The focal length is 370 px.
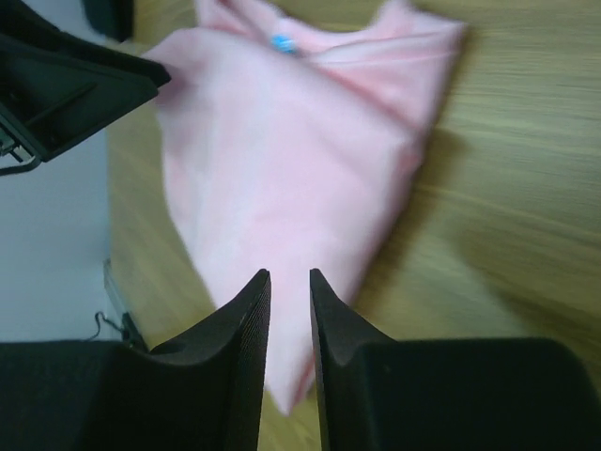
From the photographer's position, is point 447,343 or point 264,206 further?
point 264,206

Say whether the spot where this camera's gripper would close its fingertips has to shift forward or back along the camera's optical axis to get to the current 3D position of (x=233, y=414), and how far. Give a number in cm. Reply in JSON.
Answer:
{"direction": "back", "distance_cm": 8.3}

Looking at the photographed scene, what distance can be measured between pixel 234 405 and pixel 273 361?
17.1cm

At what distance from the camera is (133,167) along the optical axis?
1.741 ft

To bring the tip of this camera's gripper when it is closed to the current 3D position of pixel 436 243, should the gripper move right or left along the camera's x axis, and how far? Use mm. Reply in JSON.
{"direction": "right", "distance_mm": 63}

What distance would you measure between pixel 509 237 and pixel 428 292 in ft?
0.144

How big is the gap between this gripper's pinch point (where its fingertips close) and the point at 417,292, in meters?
0.063

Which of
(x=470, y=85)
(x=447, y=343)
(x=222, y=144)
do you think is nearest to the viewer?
(x=447, y=343)

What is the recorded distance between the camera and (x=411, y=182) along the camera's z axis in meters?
0.168

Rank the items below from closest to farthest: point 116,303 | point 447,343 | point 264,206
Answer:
point 447,343 → point 264,206 → point 116,303

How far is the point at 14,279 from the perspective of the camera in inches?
28.92

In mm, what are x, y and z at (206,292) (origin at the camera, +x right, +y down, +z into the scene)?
(-95, 64, 367)

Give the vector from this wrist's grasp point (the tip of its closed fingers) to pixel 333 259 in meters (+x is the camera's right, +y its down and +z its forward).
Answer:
(0.021, -0.004, 0.034)

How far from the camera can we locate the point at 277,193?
21.3 centimetres

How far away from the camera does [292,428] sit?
0.266m

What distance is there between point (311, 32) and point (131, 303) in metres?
0.573

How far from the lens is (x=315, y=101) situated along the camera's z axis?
7.07 inches

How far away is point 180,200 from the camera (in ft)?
1.067

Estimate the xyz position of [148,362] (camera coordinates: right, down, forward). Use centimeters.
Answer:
(-1.7, 1.4, 4.0)

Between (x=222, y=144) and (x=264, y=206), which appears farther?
(x=222, y=144)

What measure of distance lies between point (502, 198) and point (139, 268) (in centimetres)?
53.7

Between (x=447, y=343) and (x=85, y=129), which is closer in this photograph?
(x=447, y=343)

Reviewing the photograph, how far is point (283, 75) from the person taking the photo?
0.648 feet

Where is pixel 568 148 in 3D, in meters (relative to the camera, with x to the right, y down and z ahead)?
(0.087, -0.026, 0.119)

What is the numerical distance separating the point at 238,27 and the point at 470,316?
23.0cm

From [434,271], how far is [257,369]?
0.097 m

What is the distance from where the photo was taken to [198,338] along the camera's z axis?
3.16 inches
